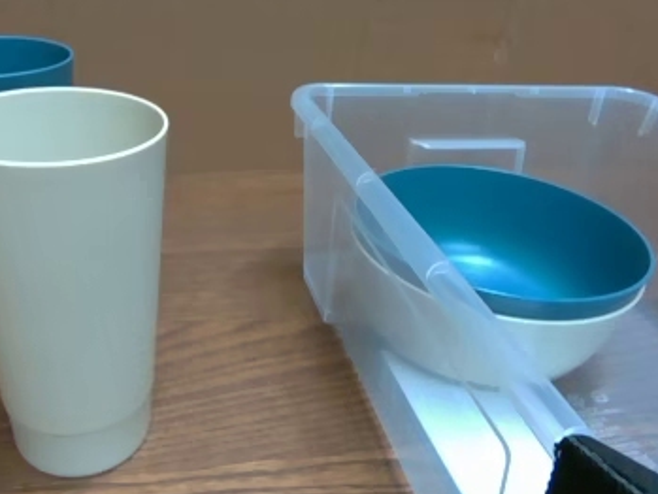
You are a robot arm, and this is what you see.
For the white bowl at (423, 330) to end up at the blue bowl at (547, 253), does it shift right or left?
Right

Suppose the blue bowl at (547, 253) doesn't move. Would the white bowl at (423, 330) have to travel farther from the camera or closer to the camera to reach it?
Farther

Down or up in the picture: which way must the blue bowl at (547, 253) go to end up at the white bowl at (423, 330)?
Down

